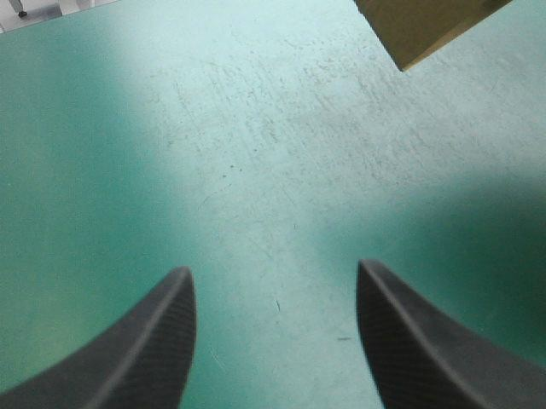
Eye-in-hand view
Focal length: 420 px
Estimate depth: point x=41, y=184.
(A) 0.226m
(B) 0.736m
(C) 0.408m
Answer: C
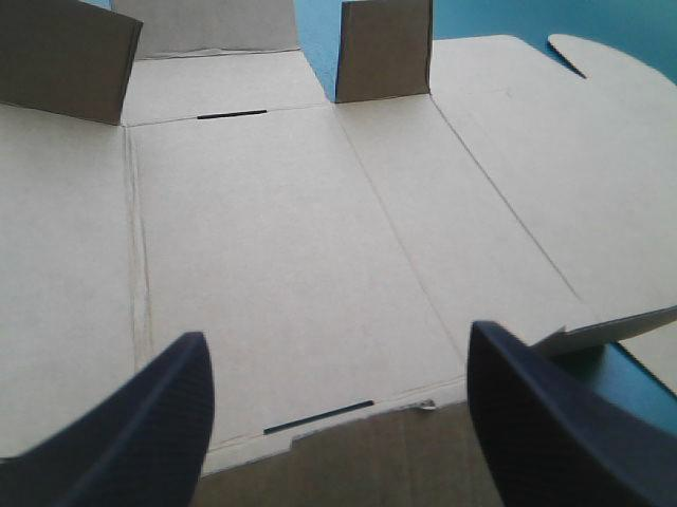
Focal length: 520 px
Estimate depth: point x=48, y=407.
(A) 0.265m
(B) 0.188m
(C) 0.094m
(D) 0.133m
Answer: A
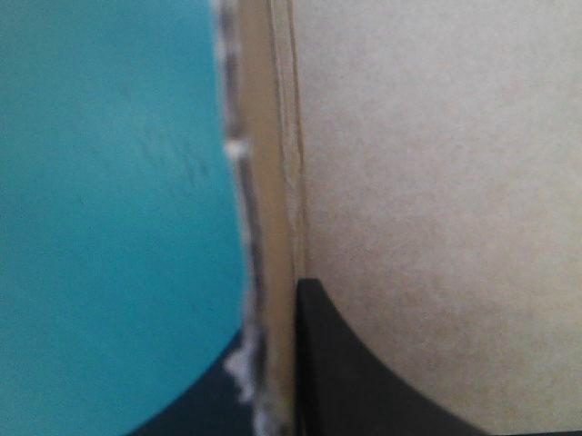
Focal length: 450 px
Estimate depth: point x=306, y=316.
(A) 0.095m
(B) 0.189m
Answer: A
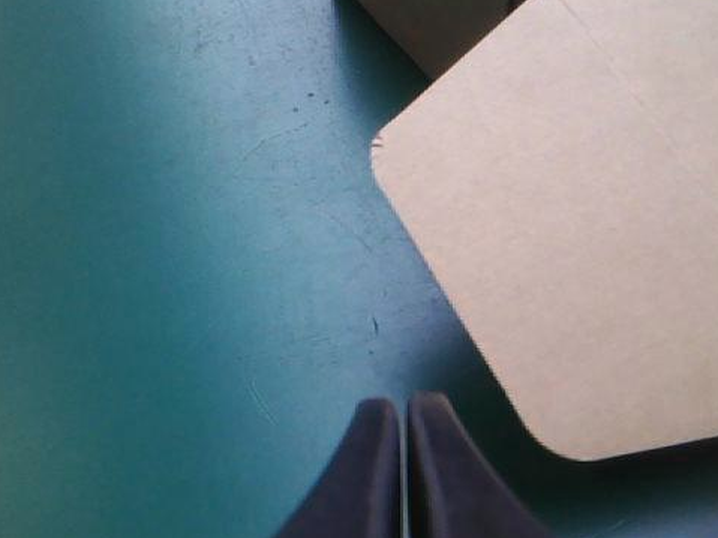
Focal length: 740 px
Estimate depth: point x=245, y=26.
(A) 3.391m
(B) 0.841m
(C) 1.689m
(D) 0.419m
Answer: D
